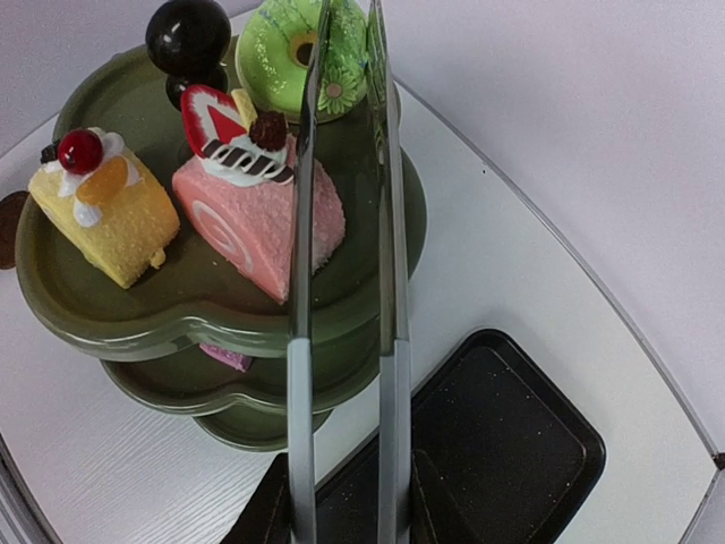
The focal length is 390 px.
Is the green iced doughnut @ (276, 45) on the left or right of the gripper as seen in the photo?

Left.

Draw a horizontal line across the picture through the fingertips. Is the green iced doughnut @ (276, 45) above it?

Yes.

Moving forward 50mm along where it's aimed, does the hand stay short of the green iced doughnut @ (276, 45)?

Yes

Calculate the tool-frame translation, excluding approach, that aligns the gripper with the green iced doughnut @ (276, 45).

Left: 29mm, up: 109mm.

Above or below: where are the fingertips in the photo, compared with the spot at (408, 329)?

Below.

